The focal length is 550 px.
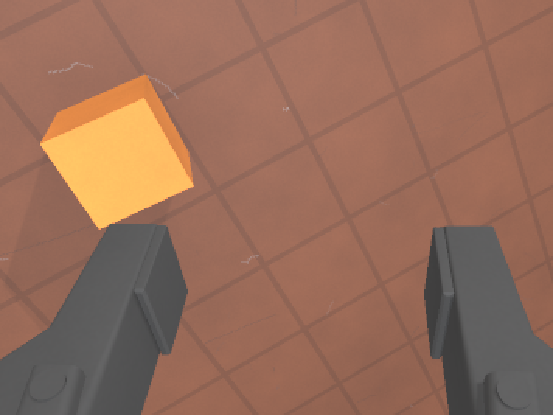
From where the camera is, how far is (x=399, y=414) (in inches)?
12.67

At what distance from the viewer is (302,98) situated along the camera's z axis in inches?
8.92

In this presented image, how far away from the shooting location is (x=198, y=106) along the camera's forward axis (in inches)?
8.66

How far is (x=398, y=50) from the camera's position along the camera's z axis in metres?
0.23

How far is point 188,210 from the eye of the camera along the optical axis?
239mm

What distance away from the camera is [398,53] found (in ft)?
0.74
